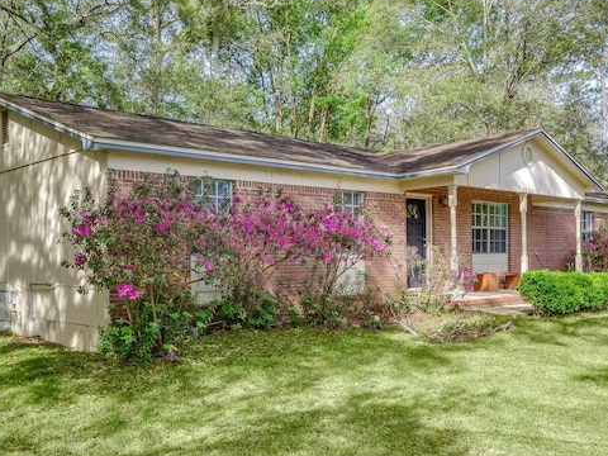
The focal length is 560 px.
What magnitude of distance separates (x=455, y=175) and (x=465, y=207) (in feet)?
9.69

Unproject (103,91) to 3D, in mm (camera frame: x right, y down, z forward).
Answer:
(-7056, -4789, 19662)

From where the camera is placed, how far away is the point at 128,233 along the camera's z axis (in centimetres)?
751

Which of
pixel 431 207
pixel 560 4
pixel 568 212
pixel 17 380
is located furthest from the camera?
pixel 560 4

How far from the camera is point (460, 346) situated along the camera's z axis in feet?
30.7

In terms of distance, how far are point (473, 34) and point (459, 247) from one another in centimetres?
1784

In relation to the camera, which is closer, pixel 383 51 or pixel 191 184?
pixel 191 184

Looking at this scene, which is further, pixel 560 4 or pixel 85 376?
pixel 560 4

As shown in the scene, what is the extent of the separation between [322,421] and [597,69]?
1103 inches

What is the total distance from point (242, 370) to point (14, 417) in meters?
2.72

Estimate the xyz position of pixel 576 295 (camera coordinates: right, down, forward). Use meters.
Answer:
(6.25, 1.55, 12.65)

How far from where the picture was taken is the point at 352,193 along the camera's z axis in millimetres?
12697

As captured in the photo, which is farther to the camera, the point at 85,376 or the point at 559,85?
the point at 559,85

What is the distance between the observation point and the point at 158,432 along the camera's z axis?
545 centimetres

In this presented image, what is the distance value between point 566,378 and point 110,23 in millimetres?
20527

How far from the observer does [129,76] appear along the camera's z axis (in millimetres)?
22904

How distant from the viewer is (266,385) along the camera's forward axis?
698cm

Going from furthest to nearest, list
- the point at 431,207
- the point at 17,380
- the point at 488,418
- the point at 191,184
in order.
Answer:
1. the point at 431,207
2. the point at 191,184
3. the point at 17,380
4. the point at 488,418

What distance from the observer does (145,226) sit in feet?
24.9

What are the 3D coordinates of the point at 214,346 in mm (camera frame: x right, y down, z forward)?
(-1369, 1818, 8583)

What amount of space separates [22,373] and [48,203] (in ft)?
11.1

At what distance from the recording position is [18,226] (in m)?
10.8

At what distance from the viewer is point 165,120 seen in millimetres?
12277
